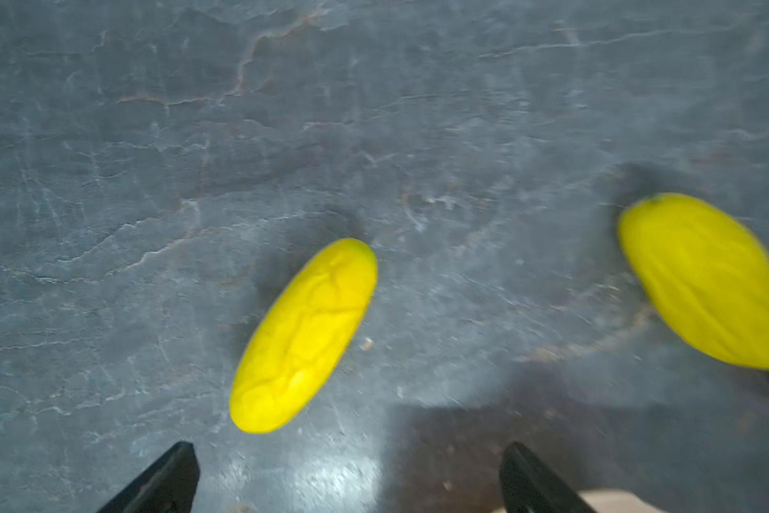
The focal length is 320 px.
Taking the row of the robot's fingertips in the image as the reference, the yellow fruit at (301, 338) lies above it.
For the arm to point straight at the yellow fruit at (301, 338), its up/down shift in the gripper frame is 0.023 m down.
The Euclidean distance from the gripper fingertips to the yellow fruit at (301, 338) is 0.096 m.
